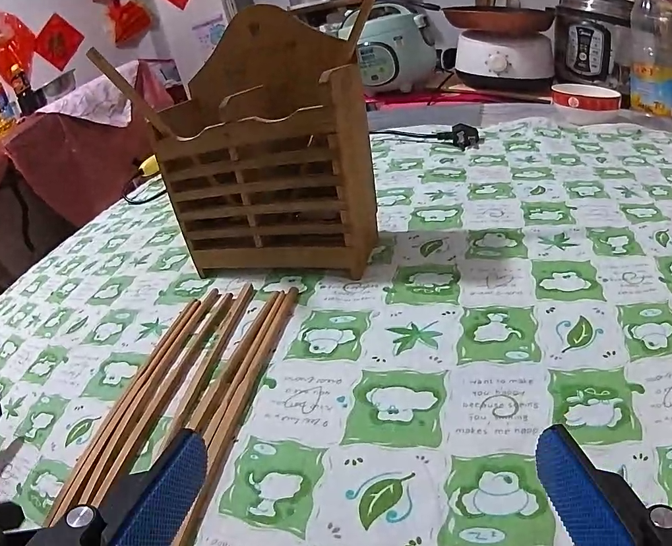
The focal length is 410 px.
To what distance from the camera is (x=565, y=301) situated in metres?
0.21

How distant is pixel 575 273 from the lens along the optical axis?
0.23m

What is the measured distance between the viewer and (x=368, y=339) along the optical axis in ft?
0.72

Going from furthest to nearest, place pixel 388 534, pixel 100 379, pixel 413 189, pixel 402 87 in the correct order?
pixel 402 87 → pixel 413 189 → pixel 100 379 → pixel 388 534

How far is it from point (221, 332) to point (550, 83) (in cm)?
83.9

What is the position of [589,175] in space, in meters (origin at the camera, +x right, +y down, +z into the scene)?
(0.254, -0.107, 0.347)

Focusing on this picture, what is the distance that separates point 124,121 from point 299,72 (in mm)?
1745

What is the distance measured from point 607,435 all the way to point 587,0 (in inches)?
35.80

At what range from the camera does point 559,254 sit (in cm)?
24.7

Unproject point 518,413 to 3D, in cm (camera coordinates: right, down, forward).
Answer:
(8.0, 6.1, 15.7)

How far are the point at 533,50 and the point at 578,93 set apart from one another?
8.07 inches

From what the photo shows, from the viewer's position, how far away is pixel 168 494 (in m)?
0.08

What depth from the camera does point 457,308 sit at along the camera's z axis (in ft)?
0.74

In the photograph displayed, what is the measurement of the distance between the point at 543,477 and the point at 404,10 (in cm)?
94.4

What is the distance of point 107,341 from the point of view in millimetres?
272

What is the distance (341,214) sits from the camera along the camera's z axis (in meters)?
0.25

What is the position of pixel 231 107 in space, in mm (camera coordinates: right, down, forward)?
(-68, -107, 241)

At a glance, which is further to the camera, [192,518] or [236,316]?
[236,316]

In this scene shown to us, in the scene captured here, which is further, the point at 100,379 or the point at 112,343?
the point at 112,343

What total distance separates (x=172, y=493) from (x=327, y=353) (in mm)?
140

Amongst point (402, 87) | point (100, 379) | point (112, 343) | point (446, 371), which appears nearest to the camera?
point (446, 371)

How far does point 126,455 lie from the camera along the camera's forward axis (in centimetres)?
17.7

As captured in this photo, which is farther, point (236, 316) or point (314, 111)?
point (236, 316)
